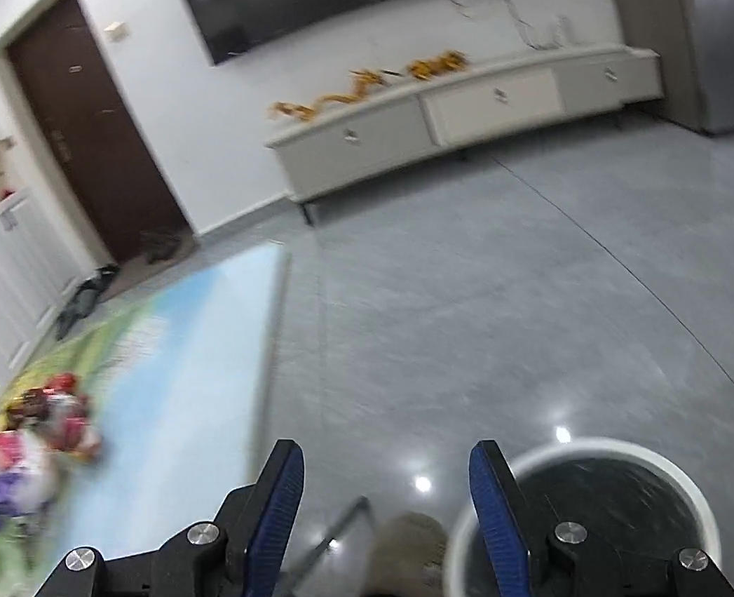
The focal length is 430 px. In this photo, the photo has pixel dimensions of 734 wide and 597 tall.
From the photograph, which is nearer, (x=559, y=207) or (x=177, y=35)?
(x=559, y=207)

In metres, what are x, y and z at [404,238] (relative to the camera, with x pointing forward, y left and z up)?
(1.466, -0.125, 0.204)

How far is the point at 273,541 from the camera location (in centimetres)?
8.0

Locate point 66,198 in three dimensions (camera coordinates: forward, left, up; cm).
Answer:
(240.1, 207.2, 74.0)

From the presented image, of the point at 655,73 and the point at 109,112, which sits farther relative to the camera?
the point at 109,112

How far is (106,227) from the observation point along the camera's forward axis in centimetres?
268.2

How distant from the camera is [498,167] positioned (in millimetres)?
1713

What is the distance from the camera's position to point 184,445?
29.0 centimetres

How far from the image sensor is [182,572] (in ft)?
0.197

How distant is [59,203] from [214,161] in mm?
1370

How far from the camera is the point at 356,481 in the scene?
0.757 metres

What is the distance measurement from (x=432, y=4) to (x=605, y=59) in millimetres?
812

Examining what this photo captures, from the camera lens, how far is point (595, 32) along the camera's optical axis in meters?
1.687

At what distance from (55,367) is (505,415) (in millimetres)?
786

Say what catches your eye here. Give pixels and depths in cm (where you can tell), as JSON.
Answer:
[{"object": "red wrappers", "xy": [57, 394], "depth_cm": 39.0}, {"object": "grey tiled floor", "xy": [569, 289], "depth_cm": 97.3}, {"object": "black liner", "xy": [587, 520]}]

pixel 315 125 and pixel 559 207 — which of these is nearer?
pixel 559 207

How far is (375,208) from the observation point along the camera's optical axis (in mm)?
1774

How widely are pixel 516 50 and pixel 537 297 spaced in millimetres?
1468
